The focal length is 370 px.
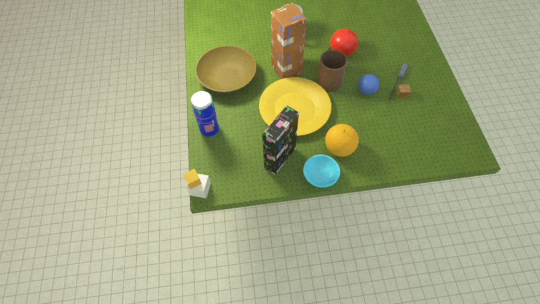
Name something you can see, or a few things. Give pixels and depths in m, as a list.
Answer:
- cube (201, 187): 0.871 m
- mug (329, 75): 1.000 m
- ball (368, 84): 1.008 m
- box (287, 40): 0.947 m

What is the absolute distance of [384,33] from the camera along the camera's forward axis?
46.15 inches

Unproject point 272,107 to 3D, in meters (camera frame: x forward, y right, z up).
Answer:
(1.027, 0.006, 0.125)

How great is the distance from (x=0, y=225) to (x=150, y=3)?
5.223ft

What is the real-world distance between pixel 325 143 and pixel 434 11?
189.4cm

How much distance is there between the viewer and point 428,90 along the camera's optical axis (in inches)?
41.62

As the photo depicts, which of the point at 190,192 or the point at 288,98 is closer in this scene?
the point at 190,192

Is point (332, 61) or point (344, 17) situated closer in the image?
point (332, 61)

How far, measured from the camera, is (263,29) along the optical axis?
1.187 metres

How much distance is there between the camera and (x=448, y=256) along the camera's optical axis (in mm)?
1612

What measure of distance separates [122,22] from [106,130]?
0.828m

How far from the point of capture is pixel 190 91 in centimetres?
106.6

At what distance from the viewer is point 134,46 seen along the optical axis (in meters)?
2.260

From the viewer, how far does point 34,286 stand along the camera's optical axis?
5.159 ft

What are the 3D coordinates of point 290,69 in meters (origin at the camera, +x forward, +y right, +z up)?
(1.050, 0.058, 0.235)

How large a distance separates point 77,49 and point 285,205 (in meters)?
1.617

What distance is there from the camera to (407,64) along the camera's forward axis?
1.091m

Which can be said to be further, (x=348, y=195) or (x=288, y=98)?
(x=348, y=195)
